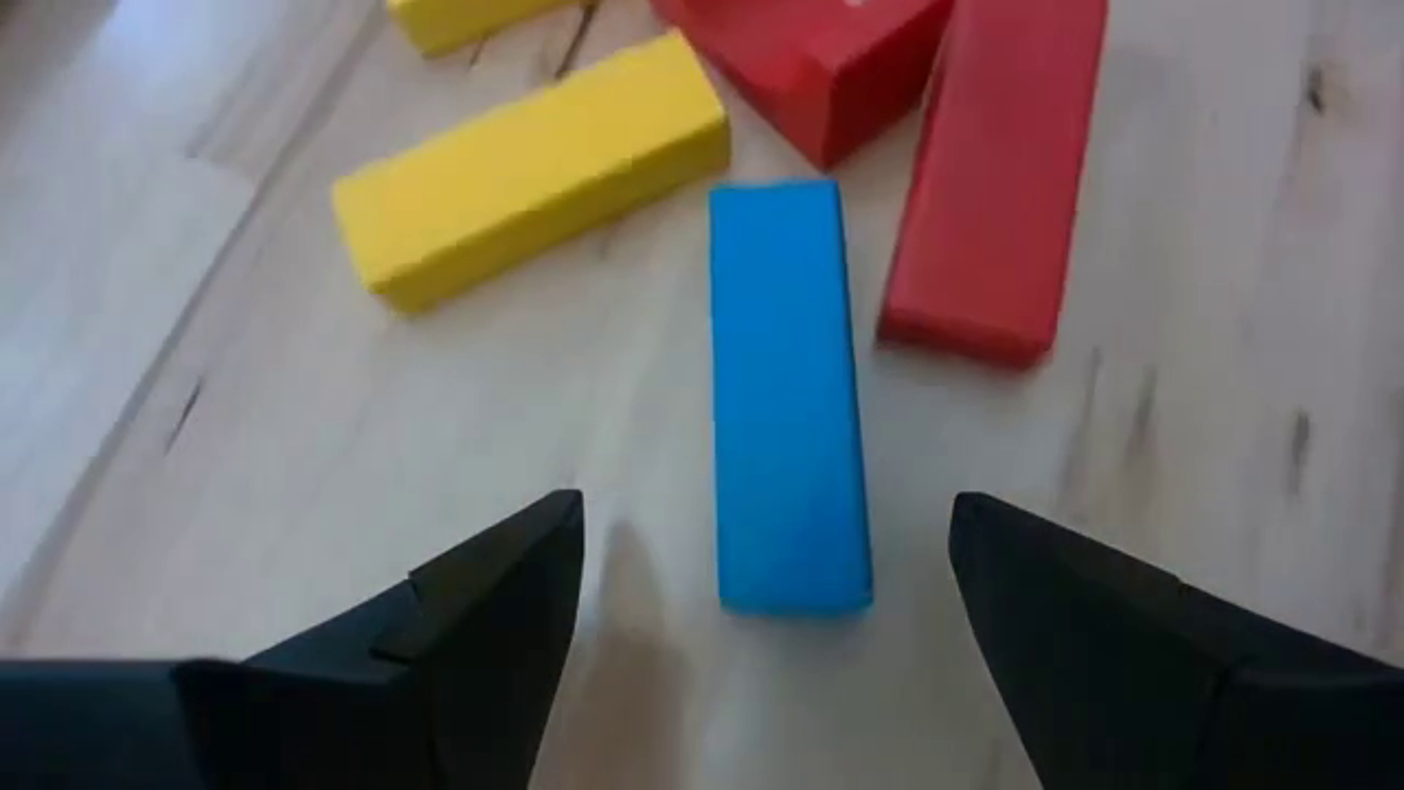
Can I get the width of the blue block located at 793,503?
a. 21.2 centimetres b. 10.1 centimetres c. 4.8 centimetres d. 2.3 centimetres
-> d
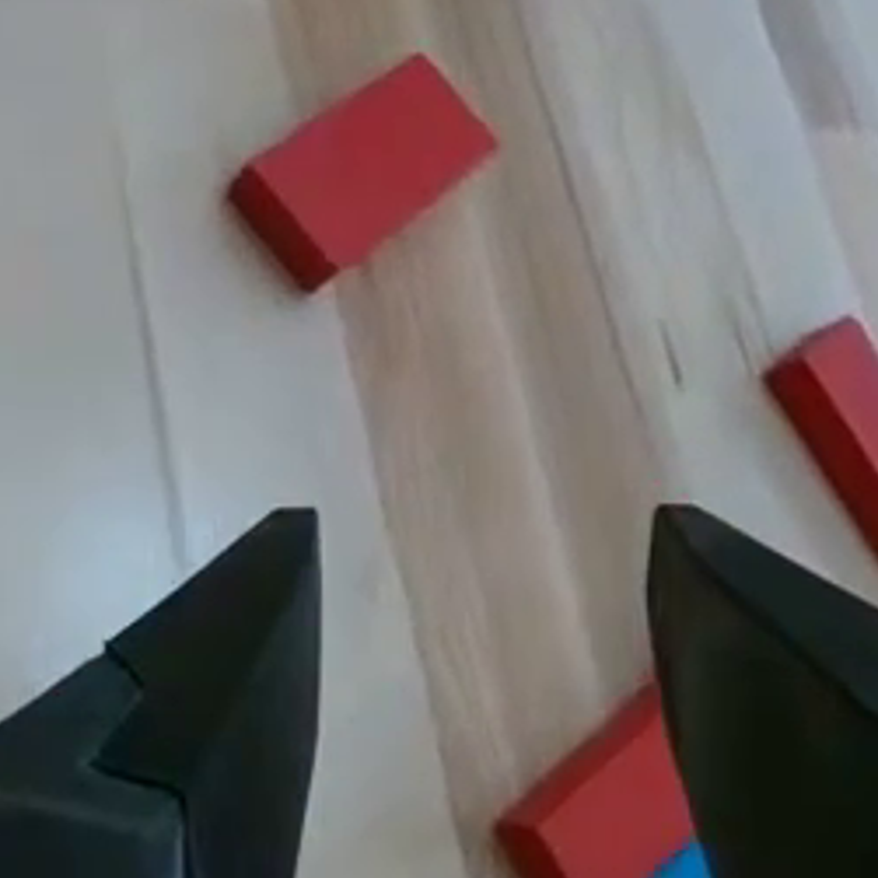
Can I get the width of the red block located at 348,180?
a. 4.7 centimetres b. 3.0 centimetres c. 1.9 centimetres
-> b
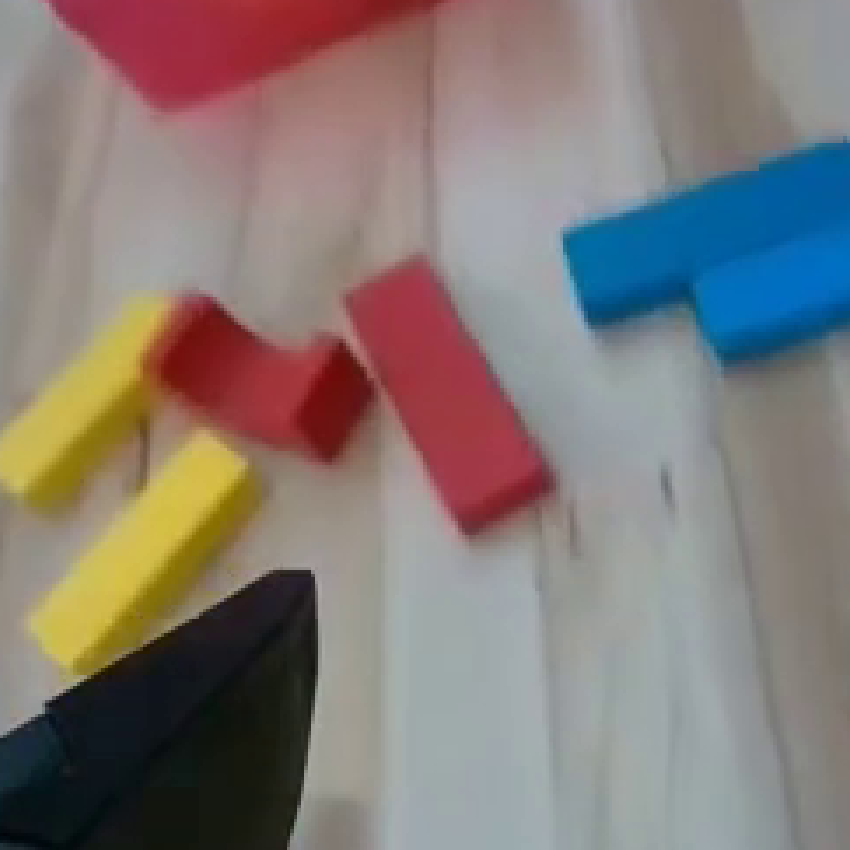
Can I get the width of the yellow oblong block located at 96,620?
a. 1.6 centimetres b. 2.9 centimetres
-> b
